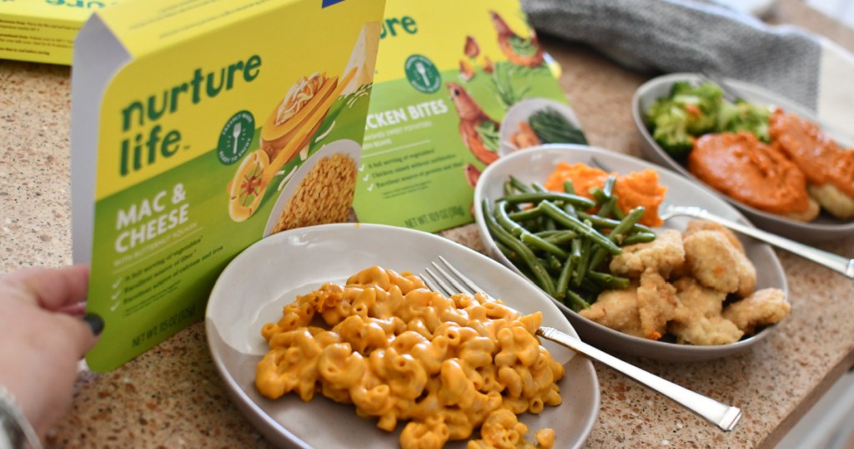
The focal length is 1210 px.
Depth of the breaded chicken nugget at 650,255 from the viewer, in centimeters? 67.3 cm.
Figure out whether the silver fork on plate at 665,386 or the gray ceramic plate at 676,196 is nearer the camera. The silver fork on plate.
What distance is the mashed sweet potato at 623,188 from the camera at, in centimeters? 73.0 cm.
